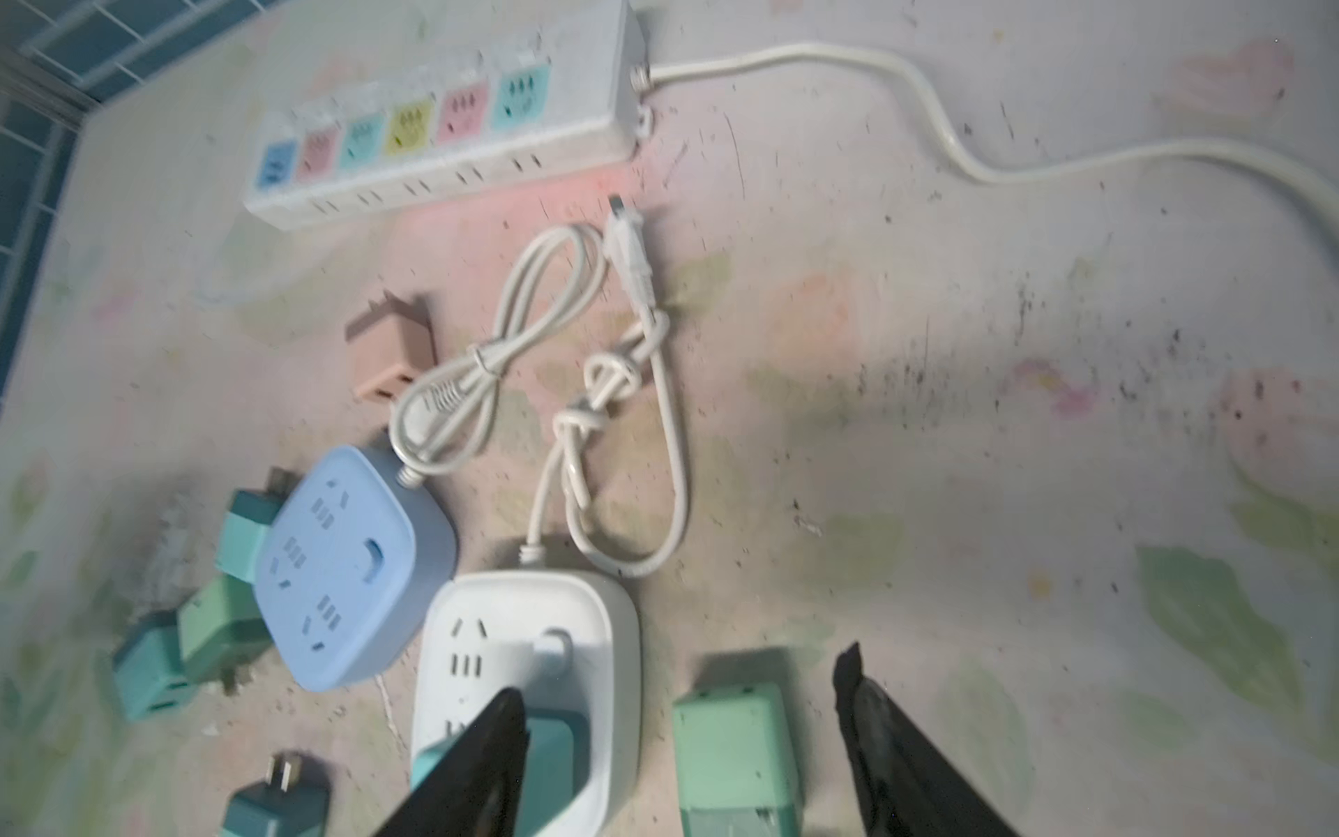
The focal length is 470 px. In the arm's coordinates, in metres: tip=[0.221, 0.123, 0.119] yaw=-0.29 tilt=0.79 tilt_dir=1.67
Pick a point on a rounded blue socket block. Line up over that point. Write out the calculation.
Rounded blue socket block: at (356, 565)
Where the gripper would land: (774, 633)
Offset right in the image ≈ -0.209 m
Offset up in the image ≈ 0.023 m
Image right, in the arm's axes = (cos(yaw), sin(yaw)) = (cos(-0.29), sin(-0.29)) = (0.958, -0.286)
Image up, in the arm's axes = (-sin(yaw), cos(yaw)) = (0.286, 0.958)
Move = offset right × image right + offset up × image up = -0.209 × (0.958, -0.286) + 0.023 × (0.286, 0.958) = (-0.194, 0.082) m
Target = tip + move = (0.221, 0.123) + (-0.194, 0.082) = (0.027, 0.205) m
Length of the move = √((-0.194)² + 0.082²) = 0.211 m
Lined up to begin with (within 0.02 m)? 0.211 ≥ 0.02, so no
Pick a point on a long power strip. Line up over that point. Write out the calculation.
Long power strip: at (523, 109)
Where the gripper would land: (774, 633)
Offset right in the image ≈ -0.126 m
Offset up in the image ≈ 0.262 m
Image right, in the arm's axes = (cos(yaw), sin(yaw)) = (cos(-0.29), sin(-0.29)) = (0.958, -0.286)
Image up, in the arm's axes = (-sin(yaw), cos(yaw)) = (0.286, 0.958)
Move = offset right × image right + offset up × image up = -0.126 × (0.958, -0.286) + 0.262 × (0.286, 0.958) = (-0.046, 0.287) m
Target = tip + move = (0.221, 0.123) + (-0.046, 0.287) = (0.175, 0.410) m
Length of the move = √((-0.046)² + 0.287²) = 0.291 m
Lined up to begin with (within 0.02 m)? 0.291 ≥ 0.02, so no
